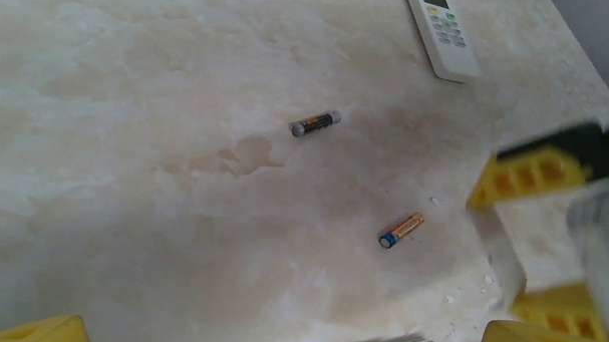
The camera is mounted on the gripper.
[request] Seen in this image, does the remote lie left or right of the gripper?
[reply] right
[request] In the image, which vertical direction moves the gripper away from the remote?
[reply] down
